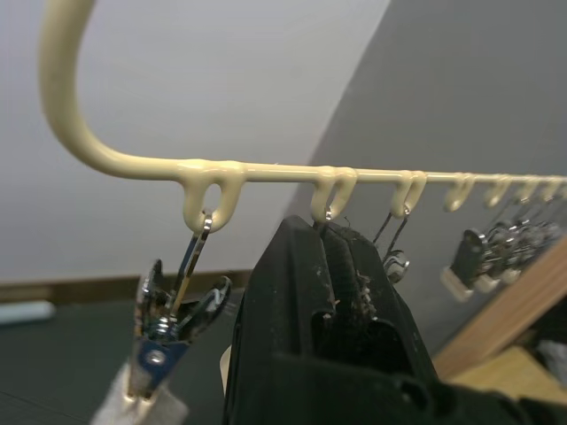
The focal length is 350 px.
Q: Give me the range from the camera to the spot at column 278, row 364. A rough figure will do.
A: 55mm.
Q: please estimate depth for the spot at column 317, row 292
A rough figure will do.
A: 67mm.
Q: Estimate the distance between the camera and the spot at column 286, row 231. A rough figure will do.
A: 86mm.
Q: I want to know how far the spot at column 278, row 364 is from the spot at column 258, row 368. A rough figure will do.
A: 9mm.
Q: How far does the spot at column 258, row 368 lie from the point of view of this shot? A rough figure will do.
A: 62mm.
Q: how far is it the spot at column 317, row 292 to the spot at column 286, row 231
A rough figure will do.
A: 22mm.
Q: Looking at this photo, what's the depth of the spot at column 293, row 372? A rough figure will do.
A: 53mm.
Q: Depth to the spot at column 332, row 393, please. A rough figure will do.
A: 51mm.
